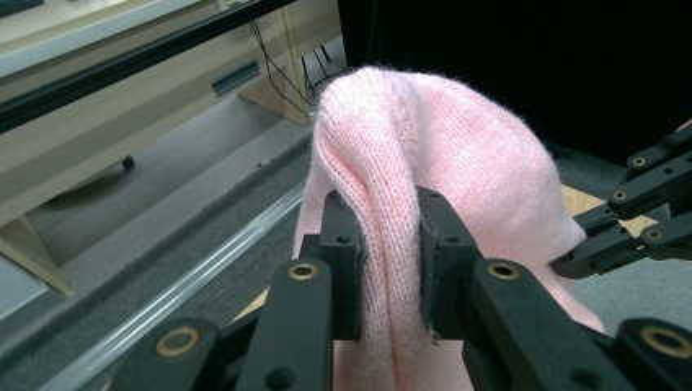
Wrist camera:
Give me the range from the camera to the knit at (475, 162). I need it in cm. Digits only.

13.5

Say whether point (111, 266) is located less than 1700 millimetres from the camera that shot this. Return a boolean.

true

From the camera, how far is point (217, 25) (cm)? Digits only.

85.8

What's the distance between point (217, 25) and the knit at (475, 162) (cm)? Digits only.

90.3

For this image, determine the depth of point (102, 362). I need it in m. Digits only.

1.014

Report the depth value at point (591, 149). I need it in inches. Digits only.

48.3

